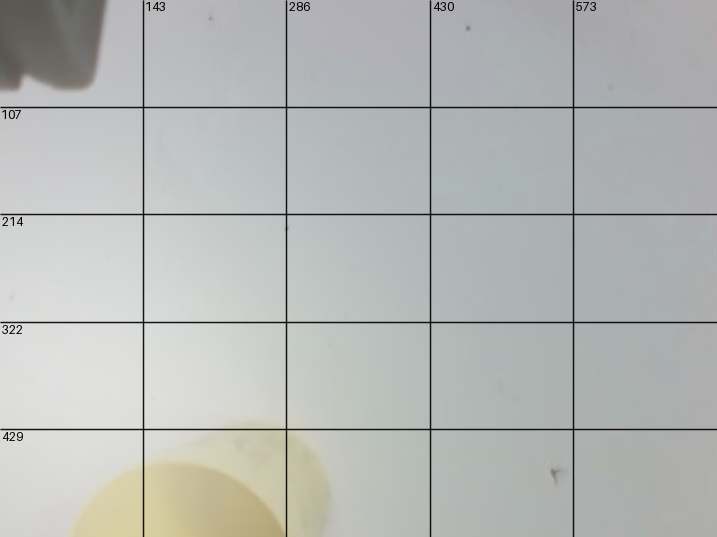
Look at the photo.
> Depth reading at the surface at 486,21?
roughly 14.0 inches
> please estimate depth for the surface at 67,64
roughly 4.3 inches
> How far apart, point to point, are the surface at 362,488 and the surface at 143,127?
roughly 6.6 inches
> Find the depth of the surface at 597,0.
roughly 13.6 inches
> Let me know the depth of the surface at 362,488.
roughly 15.2 inches
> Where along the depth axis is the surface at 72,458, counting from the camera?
roughly 16.1 inches
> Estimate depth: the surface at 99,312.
roughly 15.7 inches
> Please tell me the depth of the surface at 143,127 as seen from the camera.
roughly 15.2 inches
